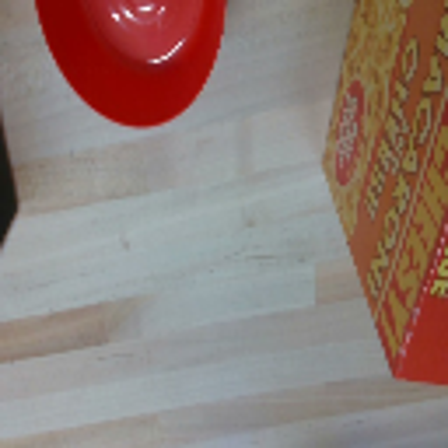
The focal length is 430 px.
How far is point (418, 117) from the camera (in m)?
0.21
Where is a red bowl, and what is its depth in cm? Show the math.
Location: (131, 78)
Edges: (61, 63), (211, 63)
Size in pixels = 211 - 61 = 150 px
Actual size ≈ 9.1 cm
Distance = focal length · actual size / size in pixels = 430 · 9.1 / 150 = 26.1 cm
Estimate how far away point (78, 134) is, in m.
0.32
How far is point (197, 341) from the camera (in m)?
0.40
